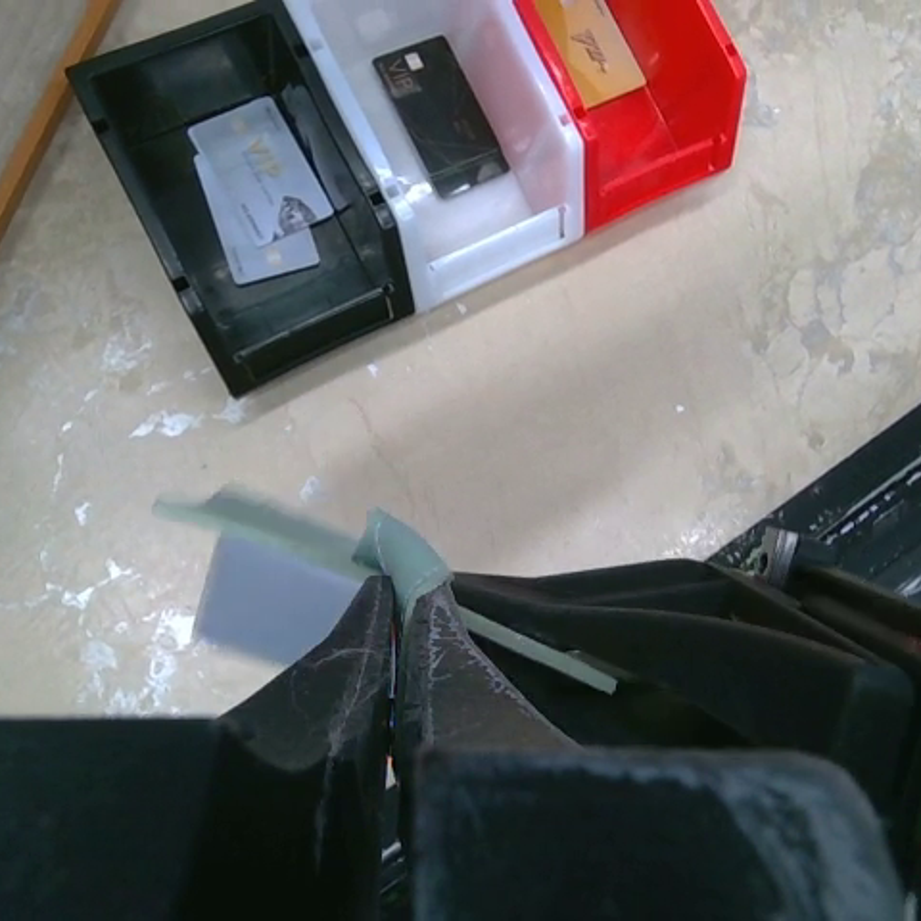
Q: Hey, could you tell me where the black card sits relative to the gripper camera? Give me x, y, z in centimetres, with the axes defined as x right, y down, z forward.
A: -1.6, -24.9, 48.6
